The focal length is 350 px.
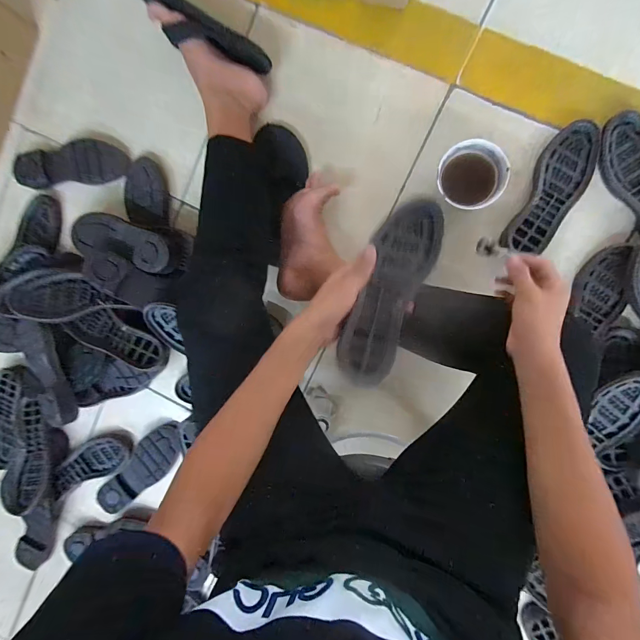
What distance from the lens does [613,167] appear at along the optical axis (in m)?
0.609

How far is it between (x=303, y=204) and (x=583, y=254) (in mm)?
507

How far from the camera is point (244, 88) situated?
64.8cm

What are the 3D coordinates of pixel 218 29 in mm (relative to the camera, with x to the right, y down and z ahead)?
(-177, -510, 620)

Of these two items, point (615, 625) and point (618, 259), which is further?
point (618, 259)

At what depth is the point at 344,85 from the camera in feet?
2.155

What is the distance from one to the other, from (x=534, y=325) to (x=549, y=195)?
1.136 feet

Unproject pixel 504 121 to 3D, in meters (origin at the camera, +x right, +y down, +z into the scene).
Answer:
(0.335, -0.359, 0.641)

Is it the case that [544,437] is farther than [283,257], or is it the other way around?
[283,257]

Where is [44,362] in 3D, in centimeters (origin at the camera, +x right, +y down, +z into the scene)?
(-53.3, 8.2, 68.3)

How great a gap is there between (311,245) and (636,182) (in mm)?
568

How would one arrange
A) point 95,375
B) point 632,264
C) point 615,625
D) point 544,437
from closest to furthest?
1. point 615,625
2. point 544,437
3. point 632,264
4. point 95,375

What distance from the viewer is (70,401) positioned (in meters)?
0.694

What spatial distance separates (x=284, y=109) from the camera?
66.2 centimetres

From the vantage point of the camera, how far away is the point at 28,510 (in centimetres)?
75.5

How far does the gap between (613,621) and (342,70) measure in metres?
0.820

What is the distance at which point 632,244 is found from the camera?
2.028 feet

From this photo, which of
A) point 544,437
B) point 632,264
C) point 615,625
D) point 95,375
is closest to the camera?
point 615,625

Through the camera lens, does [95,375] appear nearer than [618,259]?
No

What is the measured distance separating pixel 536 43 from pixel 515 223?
1.037 feet

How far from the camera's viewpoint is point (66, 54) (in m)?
0.712

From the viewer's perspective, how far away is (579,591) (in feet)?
1.043

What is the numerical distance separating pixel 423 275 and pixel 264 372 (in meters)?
0.238
